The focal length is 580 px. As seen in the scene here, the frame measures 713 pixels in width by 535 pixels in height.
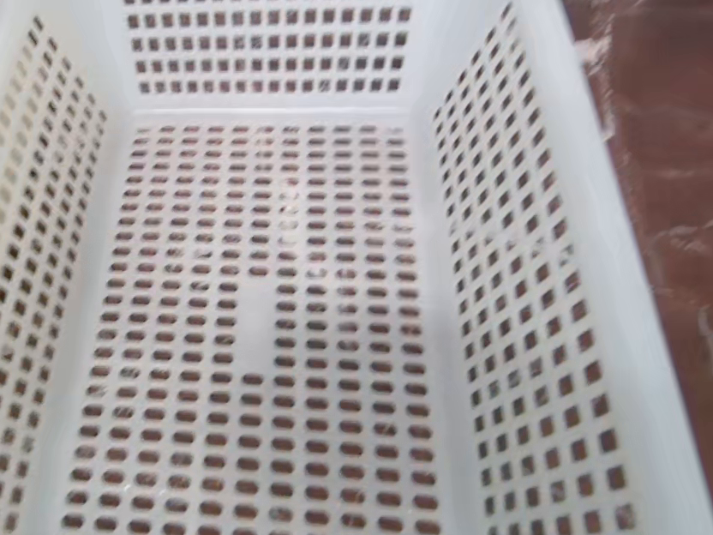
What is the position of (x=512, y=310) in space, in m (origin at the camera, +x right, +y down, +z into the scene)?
(0.061, 0.016, 0.267)

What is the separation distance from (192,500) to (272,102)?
0.722 feet

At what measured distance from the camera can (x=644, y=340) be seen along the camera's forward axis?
8.44 inches

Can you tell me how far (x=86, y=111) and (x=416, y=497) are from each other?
0.833 feet

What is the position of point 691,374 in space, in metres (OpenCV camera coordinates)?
(0.154, 0.047, 0.329)

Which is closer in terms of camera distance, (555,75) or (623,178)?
(555,75)

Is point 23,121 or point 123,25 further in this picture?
point 123,25

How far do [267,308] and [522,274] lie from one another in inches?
4.75

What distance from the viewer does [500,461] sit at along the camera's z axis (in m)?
0.259

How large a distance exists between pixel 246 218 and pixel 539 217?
15.0 centimetres

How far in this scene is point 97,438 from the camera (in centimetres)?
26.0

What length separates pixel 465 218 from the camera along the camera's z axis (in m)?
0.315

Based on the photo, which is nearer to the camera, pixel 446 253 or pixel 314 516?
pixel 314 516

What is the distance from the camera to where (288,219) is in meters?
0.328

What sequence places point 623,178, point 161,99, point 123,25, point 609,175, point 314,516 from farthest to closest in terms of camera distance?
point 623,178 > point 161,99 > point 123,25 > point 314,516 > point 609,175

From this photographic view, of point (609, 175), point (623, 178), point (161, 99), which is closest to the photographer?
point (609, 175)

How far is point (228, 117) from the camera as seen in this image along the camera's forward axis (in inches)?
13.94

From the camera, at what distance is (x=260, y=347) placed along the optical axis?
0.959 feet

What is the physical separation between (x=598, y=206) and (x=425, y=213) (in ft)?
0.377

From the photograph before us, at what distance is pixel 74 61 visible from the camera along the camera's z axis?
11.57 inches

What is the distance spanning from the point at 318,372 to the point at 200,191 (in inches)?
4.78

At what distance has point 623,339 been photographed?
215mm

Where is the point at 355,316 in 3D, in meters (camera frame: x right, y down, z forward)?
(-0.004, 0.023, 0.307)
